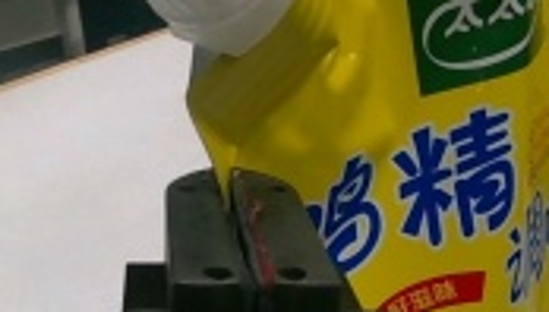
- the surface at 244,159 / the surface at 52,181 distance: 0.290 metres.
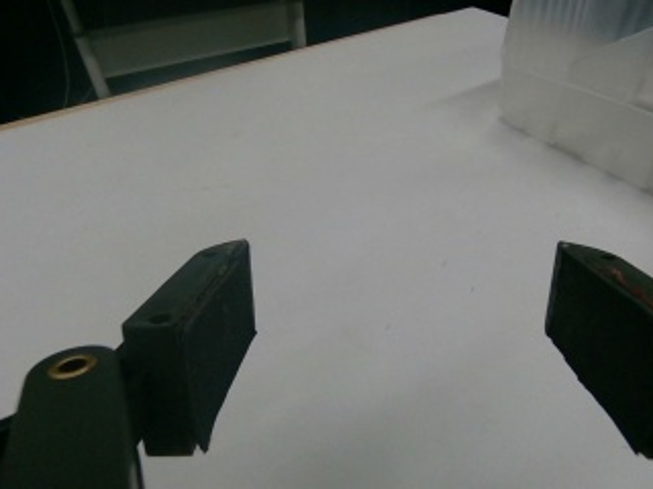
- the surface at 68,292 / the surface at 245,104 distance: 0.221 metres.
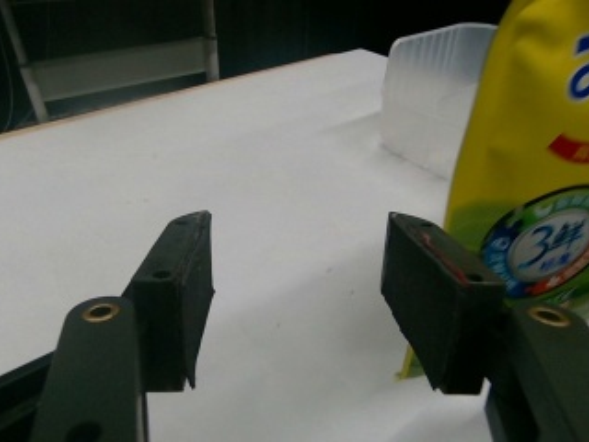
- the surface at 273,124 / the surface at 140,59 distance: 1.383 metres.
